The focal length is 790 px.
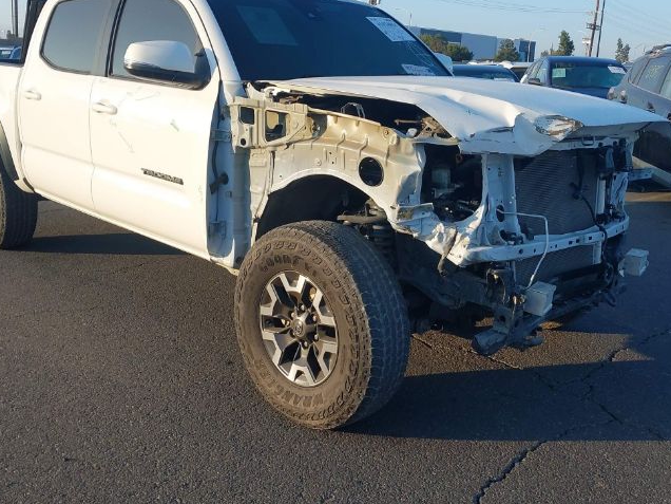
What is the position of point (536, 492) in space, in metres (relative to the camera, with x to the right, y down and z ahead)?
(0.79, 0.94, 3.15)

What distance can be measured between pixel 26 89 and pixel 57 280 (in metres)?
1.37

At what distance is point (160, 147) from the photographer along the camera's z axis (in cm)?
431

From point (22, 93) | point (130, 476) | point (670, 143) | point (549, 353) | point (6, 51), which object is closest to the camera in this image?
point (130, 476)

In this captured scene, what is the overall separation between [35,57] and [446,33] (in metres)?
63.9

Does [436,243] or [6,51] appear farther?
[6,51]

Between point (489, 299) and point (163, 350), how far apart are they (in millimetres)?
1963

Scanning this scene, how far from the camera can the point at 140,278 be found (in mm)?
5752

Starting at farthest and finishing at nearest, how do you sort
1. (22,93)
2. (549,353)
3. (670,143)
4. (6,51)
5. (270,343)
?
(6,51), (670,143), (22,93), (549,353), (270,343)

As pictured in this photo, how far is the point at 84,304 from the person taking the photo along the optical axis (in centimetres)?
518

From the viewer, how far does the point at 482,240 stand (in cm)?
323

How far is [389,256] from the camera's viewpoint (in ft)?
12.4

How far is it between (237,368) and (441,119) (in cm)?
187

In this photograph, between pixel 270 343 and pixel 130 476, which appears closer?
pixel 130 476

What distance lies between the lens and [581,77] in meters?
13.4

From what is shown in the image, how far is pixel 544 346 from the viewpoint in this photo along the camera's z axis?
4699 millimetres

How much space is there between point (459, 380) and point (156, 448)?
5.35 ft

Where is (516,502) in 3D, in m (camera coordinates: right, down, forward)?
(0.70, 0.96, 3.08)

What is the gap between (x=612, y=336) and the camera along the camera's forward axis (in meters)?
4.88

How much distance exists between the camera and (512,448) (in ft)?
11.5

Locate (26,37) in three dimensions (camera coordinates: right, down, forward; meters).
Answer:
(-2.30, -1.60, 5.81)

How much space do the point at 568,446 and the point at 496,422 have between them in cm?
35

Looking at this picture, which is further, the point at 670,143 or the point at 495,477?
the point at 670,143
